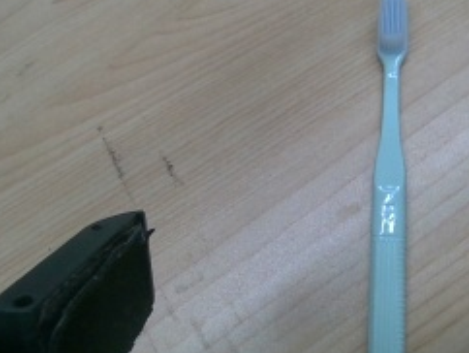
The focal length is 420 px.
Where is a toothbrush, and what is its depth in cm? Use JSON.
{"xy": [386, 262], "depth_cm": 15.3}
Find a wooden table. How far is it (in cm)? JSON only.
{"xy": [221, 96], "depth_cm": 18.7}
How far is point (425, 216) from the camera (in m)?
0.158
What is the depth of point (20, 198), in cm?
19.3
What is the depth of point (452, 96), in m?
0.168
